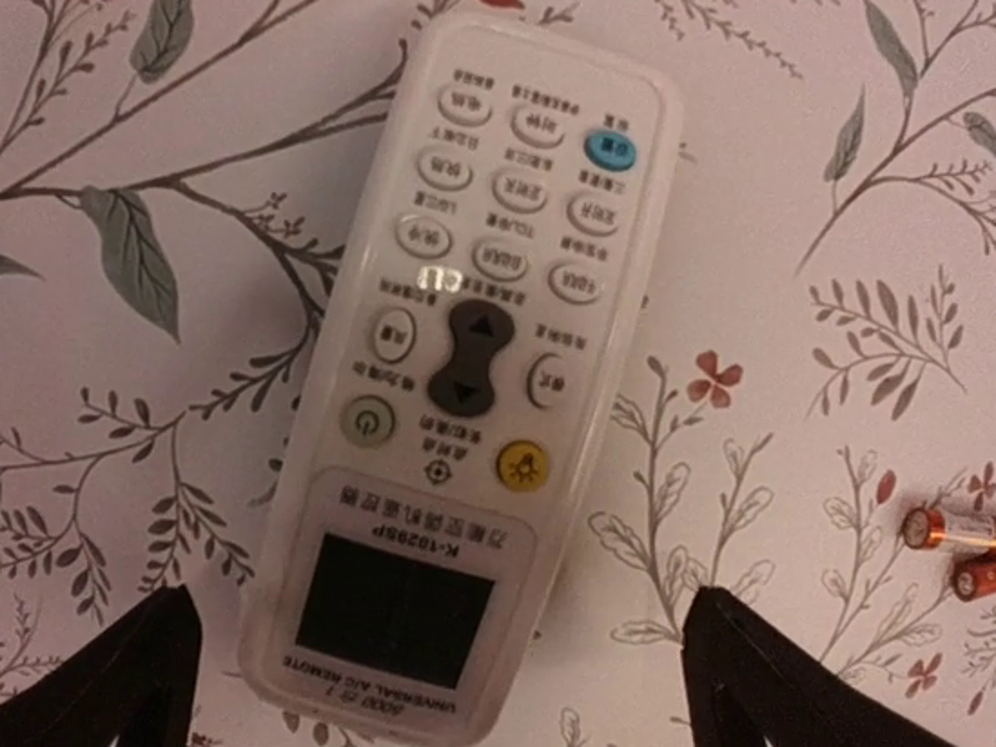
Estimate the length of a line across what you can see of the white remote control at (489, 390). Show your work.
Actual size ≈ 4.8 cm
Edges: (319, 341), (606, 425)
Size in pixels = √((606 − 319)² + (425 − 341)²) = 299 px
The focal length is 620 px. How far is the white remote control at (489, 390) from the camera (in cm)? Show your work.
Distance = focal length × actual size ÷ size in pixels = 620 × 4.8 ÷ 299 = 10.0 cm
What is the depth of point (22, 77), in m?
0.122
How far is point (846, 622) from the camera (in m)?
0.115
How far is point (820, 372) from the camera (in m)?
0.117
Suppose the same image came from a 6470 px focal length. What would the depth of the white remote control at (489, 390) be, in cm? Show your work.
Distance = focal length × actual size ÷ size in pixels = 6470 × 4.8 ÷ 299 = 103.9 cm
